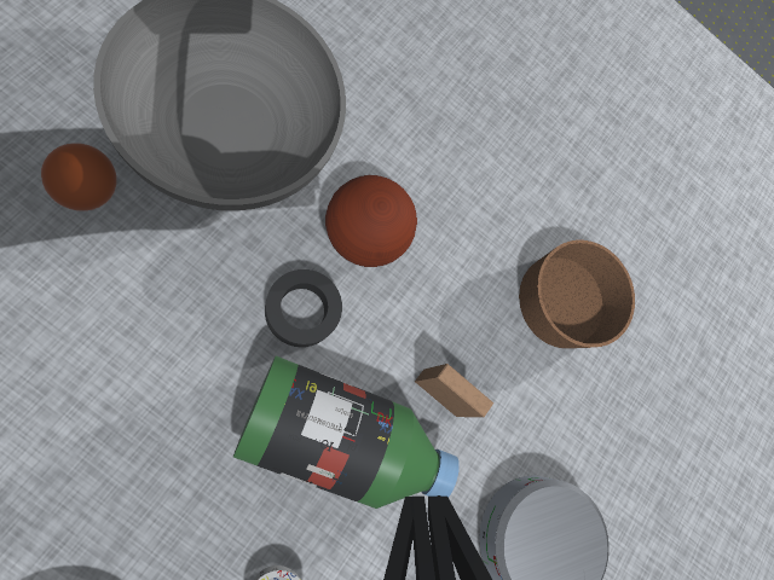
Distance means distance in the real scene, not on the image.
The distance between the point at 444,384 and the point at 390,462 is 6 cm.
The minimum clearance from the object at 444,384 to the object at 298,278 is 7 cm.
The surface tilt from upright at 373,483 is 55°.
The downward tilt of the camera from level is 71°.
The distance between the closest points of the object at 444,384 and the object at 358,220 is 8 cm.
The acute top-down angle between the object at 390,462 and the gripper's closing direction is 21°.
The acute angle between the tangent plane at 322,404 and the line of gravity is 66°.
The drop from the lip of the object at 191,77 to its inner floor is 5 cm.
